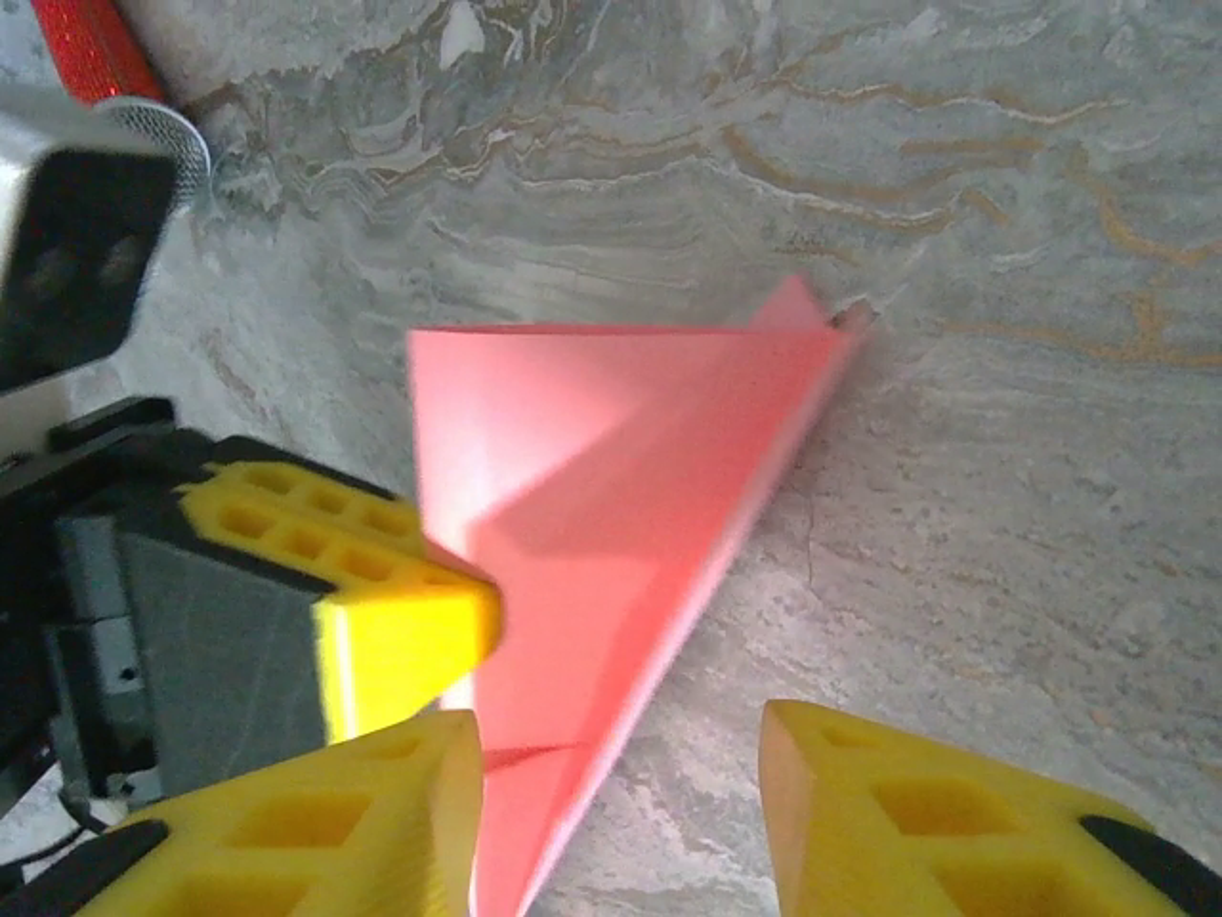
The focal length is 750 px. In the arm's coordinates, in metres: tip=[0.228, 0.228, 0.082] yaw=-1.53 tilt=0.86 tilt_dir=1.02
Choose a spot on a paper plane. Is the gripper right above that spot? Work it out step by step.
Paper plane: pixel (600, 463)
Going straight down, the gripper lands at: (868, 639)
Gap right in the image ≈ -0.037 m
Gap up in the image ≈ 0.035 m
Image right, in the arm's axes = (cos(yaw), sin(yaw)) = (cos(-1.53), sin(-1.53)) = (0.041, -0.999)
Image up, in the arm's axes = (-sin(yaw), cos(yaw)) = (0.999, 0.041)
Move = gap right * image right + gap up * image up = -0.037 * (0.041, -0.999) + 0.035 * (0.999, 0.041) = (0.033, 0.038) m
Goal = tip + move = (0.228, 0.228) + (0.033, 0.038) = (0.261, 0.266) m
Length of the move = sqrt(0.033^2 + 0.038^2) = 0.050 m
Lined up (within 0.02 m)? 0.050 >= 0.02, so no
